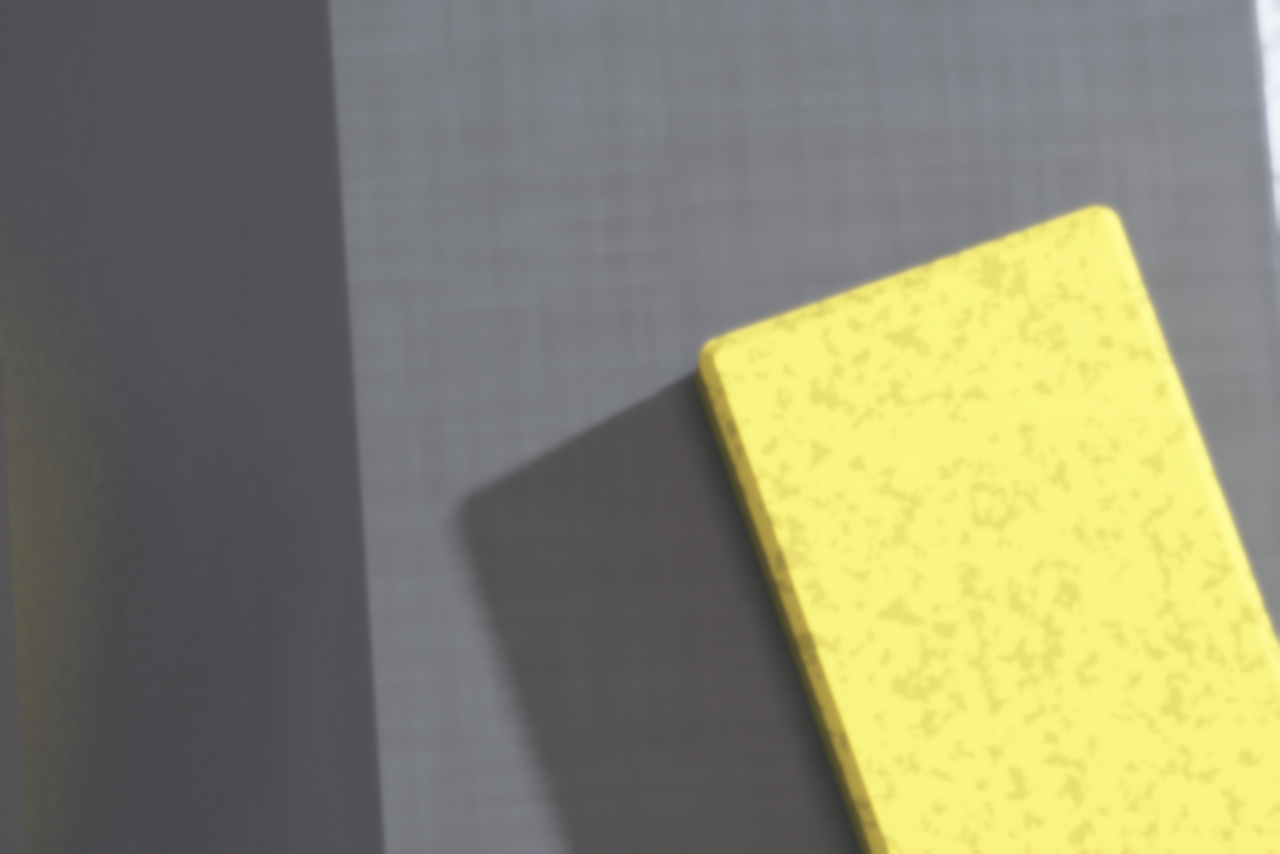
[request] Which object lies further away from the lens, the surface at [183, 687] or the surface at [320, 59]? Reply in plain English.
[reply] Farther: the surface at [320, 59]
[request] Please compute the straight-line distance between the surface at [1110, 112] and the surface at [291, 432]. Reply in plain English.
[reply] Close to 5.3 inches.
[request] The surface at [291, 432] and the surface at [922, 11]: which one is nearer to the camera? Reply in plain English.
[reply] The surface at [291, 432] is closer to the camera.
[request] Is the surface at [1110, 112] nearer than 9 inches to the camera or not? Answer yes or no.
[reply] no
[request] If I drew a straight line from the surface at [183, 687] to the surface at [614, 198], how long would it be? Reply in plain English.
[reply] Estimated: 5.7 inches.
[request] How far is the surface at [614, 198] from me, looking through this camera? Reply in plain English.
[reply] That's 12.0 inches.
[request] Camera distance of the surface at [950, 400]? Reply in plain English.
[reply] 10.7 inches or so.
